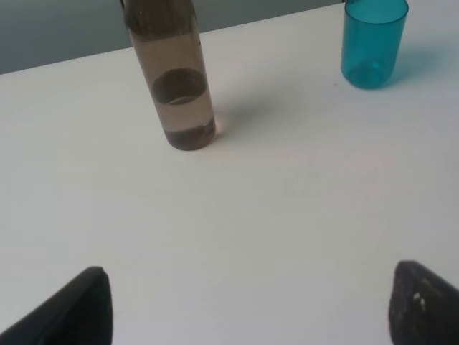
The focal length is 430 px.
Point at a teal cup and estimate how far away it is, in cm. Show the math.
Position in the image: (373, 43)
Edges: (342, 40), (399, 45)
Apparent size = sqrt((399 - 342)**2 + (45 - 40)**2) = 57 px
Actual size ~ 6.2 cm
Distance from the camera = focal length * actual size / apparent size = 430 * 6.2 / 57 = 46.8 cm
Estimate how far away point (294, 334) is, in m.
0.350
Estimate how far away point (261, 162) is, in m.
0.469
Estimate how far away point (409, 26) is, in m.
0.608
